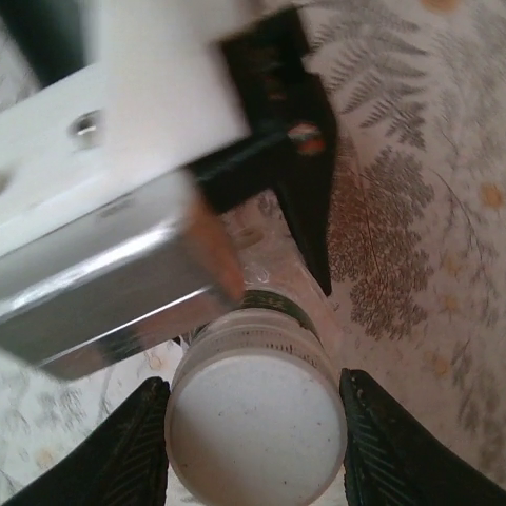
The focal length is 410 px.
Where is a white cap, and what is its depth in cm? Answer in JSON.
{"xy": [254, 432], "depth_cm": 8.0}
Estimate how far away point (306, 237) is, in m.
0.140
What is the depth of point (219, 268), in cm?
6.4
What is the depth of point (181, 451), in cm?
7.2
